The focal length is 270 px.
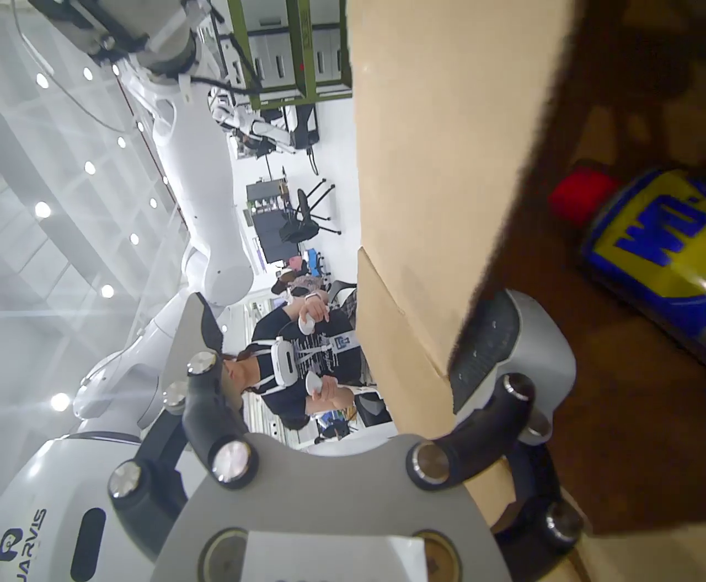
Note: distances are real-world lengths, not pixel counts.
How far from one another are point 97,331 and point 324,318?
5.103 meters

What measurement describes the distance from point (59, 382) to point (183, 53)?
5.350 meters

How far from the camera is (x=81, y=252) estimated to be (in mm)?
3956

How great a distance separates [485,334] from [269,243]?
5.234m

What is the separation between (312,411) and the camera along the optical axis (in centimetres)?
98.4

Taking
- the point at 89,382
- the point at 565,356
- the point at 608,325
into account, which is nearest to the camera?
the point at 565,356

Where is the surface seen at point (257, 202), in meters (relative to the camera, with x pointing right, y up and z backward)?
(-1.637, 1.461, -4.839)

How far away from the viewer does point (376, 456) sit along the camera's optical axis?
0.058m

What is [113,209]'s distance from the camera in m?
4.592

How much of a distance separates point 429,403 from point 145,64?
345 mm

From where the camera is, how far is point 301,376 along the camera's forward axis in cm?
99.1

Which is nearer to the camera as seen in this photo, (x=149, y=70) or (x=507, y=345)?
(x=507, y=345)

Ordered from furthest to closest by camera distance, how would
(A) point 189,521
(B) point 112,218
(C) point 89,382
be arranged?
(B) point 112,218 → (C) point 89,382 → (A) point 189,521

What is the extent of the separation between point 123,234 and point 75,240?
2.943 ft

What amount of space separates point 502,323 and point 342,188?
2.898 metres

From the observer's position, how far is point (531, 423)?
6.8cm

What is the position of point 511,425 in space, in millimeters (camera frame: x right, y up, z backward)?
(41, -36, -62)

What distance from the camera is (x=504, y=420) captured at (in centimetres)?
6.3

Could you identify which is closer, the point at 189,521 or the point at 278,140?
the point at 189,521

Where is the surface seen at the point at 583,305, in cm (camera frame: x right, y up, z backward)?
(12.4, -1.3, -12.9)

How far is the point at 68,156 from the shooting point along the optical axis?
3814 millimetres

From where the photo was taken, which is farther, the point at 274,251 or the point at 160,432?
the point at 274,251

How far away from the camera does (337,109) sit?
2342mm
